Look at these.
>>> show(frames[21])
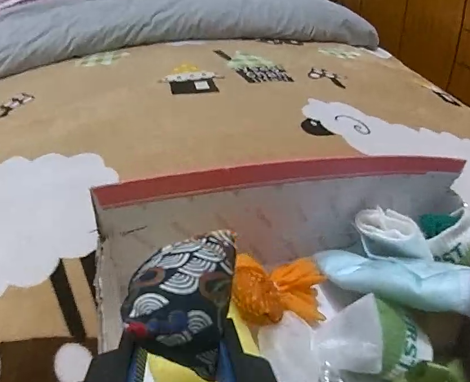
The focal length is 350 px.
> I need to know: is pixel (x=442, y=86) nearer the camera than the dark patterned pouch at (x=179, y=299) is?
No
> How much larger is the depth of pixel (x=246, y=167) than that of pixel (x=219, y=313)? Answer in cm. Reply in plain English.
Relative to the camera, pixel (x=246, y=167) is deeper than pixel (x=219, y=313) by 9.1 cm.
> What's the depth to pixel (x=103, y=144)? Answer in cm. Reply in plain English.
Seen from the camera, pixel (x=103, y=144) lies at a depth of 37.9 cm.
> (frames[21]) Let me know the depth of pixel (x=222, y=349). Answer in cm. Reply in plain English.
In camera coordinates, pixel (x=222, y=349) has a depth of 9.6 cm.
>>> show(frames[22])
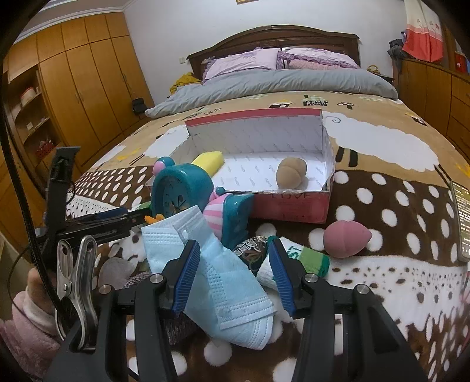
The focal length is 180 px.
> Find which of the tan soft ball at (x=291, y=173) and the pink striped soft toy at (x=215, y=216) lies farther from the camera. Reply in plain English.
Between the tan soft ball at (x=291, y=173) and the pink striped soft toy at (x=215, y=216), the object deeper in the scene is the tan soft ball.
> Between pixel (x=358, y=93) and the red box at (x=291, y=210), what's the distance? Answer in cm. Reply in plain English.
Between pixel (x=358, y=93) and the red box at (x=291, y=210), the distance is 95.1 cm.
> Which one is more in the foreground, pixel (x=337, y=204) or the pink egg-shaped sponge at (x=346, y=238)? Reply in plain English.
Between pixel (x=337, y=204) and the pink egg-shaped sponge at (x=346, y=238), the one more in the foreground is the pink egg-shaped sponge at (x=346, y=238).
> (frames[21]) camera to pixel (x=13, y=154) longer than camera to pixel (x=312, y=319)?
Yes
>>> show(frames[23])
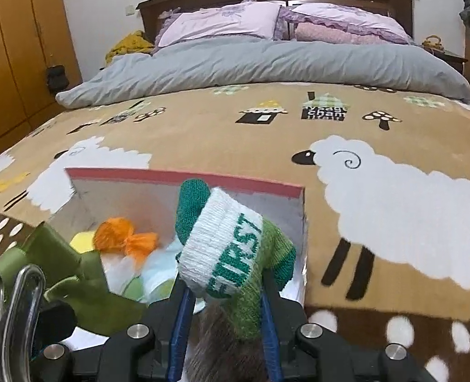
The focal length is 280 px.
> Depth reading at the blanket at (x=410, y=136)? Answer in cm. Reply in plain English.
The blanket at (x=410, y=136) has a depth from the camera of 46.2 cm.
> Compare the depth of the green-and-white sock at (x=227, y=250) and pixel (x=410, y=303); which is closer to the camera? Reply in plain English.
From the camera's viewpoint, the closer of the green-and-white sock at (x=227, y=250) and pixel (x=410, y=303) is the green-and-white sock at (x=227, y=250).
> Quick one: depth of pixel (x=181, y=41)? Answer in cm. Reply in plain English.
In this image, the depth of pixel (x=181, y=41) is roughly 140.2 cm.
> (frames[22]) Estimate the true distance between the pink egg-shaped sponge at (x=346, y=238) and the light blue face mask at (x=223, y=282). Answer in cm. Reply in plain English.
As the crow flies, the pink egg-shaped sponge at (x=346, y=238) to the light blue face mask at (x=223, y=282) is 11.8 cm.
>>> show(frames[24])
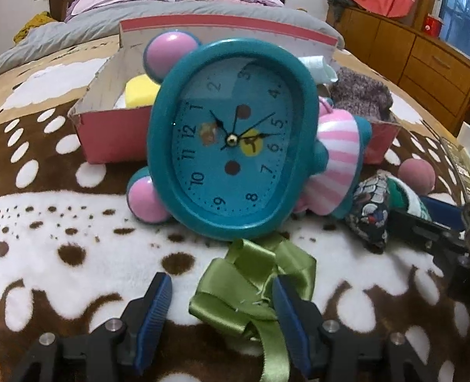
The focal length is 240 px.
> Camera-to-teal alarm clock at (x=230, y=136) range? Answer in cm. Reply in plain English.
From where the picture was taken, the teal alarm clock at (x=230, y=136) is about 12.0 cm away.
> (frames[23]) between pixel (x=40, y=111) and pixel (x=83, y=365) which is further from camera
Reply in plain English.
As for pixel (x=40, y=111) and pixel (x=83, y=365), the farther away is pixel (x=40, y=111).
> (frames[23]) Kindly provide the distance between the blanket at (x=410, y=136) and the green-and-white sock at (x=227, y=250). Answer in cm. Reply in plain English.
The direct distance between the blanket at (x=410, y=136) and the green-and-white sock at (x=227, y=250) works out to 51.2 cm.
